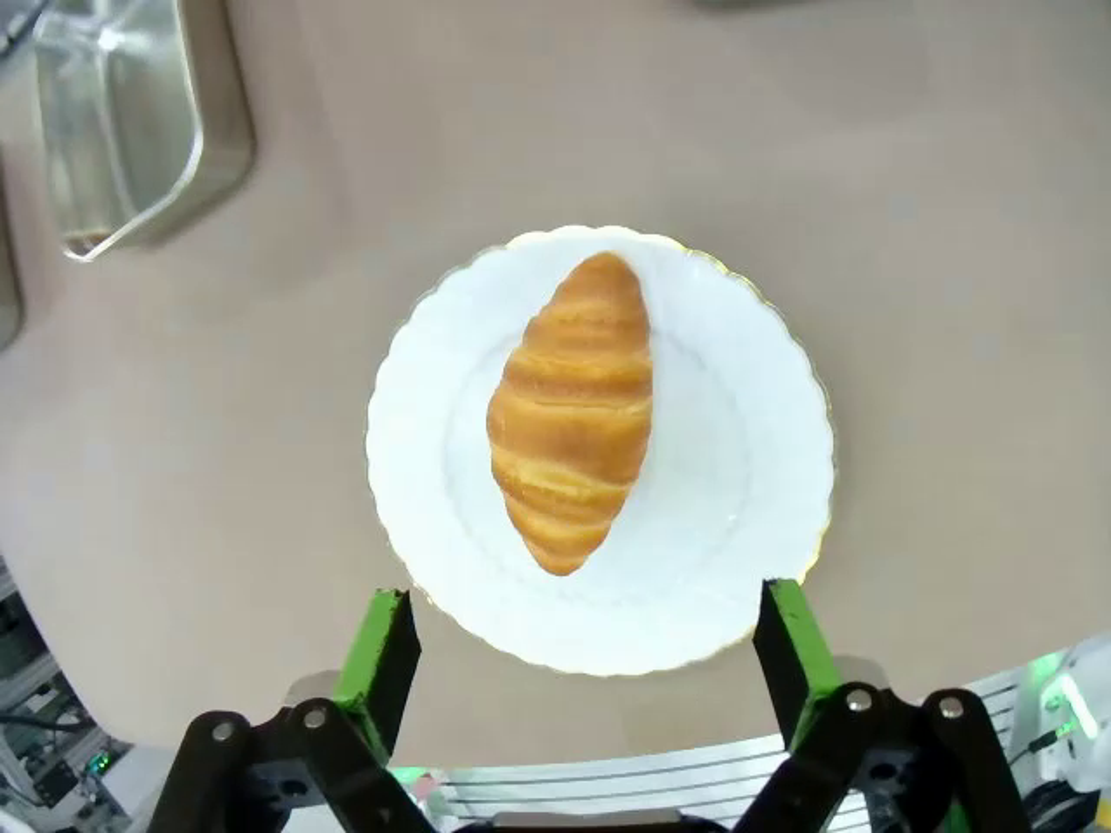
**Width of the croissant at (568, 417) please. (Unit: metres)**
Around 0.064m across.

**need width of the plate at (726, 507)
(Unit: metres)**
0.220m or so.

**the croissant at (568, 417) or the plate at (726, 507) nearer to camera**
That's the croissant.

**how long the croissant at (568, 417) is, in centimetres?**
My estimate is 12.2cm.

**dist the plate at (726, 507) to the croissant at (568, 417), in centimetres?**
Straight line: 9.3cm.

